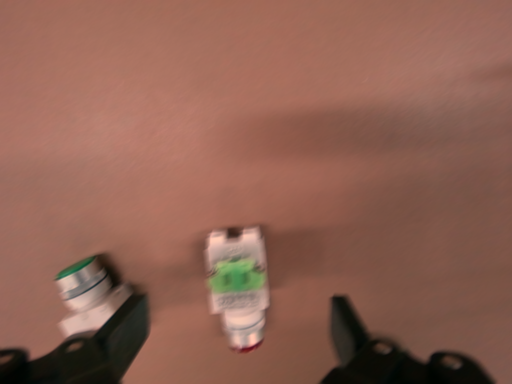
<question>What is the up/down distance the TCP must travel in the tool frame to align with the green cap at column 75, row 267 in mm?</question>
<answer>up 11 millimetres</answer>
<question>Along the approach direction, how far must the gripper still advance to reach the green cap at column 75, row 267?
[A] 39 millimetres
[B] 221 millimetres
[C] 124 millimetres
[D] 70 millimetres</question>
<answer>[A] 39 millimetres</answer>
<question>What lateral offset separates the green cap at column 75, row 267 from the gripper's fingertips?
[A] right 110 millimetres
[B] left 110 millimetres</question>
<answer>[B] left 110 millimetres</answer>
